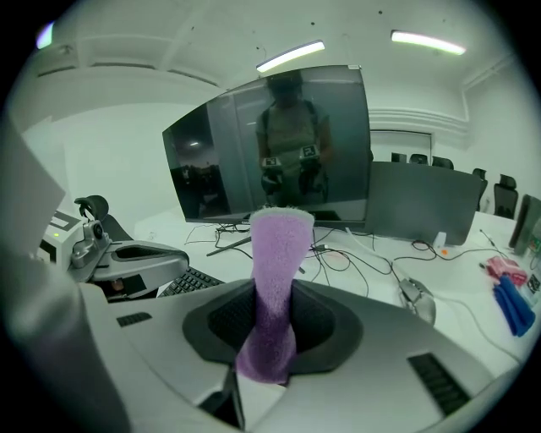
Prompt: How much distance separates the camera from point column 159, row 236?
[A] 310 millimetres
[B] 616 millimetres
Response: B

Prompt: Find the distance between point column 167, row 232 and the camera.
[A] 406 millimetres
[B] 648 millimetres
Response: B

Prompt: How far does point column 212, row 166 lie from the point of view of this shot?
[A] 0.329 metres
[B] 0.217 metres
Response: A

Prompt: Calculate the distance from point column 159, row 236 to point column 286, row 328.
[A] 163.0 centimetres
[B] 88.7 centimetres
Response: B

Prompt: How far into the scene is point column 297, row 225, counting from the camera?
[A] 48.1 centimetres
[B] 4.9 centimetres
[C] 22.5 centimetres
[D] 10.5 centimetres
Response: D

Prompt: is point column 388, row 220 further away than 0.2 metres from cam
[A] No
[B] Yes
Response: B

